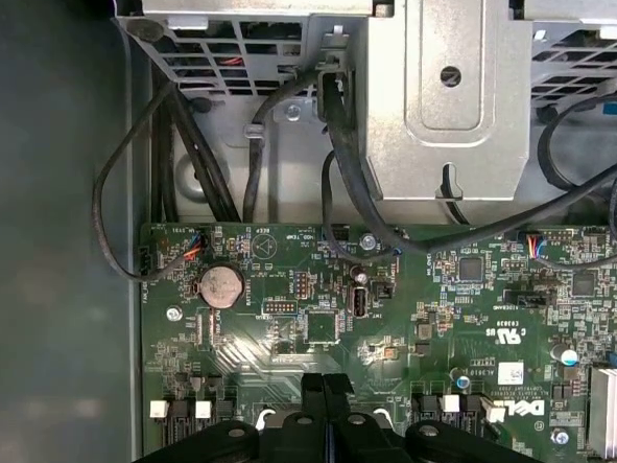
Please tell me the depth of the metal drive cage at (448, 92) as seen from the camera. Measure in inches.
4.7 in
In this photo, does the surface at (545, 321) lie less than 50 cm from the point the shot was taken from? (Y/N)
Y
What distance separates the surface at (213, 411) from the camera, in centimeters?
19.4 cm
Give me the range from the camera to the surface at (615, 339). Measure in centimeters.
21.3 cm
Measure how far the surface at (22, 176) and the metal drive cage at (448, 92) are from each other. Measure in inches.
4.9 in
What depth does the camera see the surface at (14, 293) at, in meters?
0.111 m
